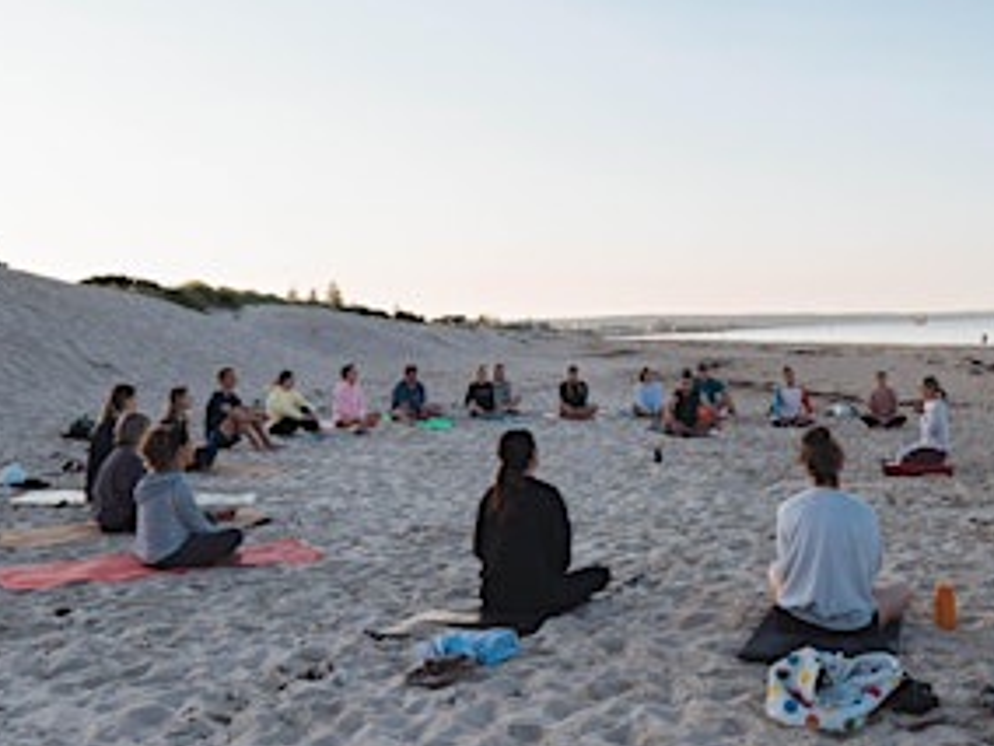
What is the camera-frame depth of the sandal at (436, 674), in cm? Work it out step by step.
Edge pixels: (406, 673), (477, 667)
Physical span parallel to the image plane ≈ 39.7 cm
Apparent span = √((477 − 406)² + (673 − 667)²) = 71 px
Focal length ≈ 1080 px
Depth = focal length × physical span ÷ apparent span = 1080 × 39.7 ÷ 71 = 603.9 cm
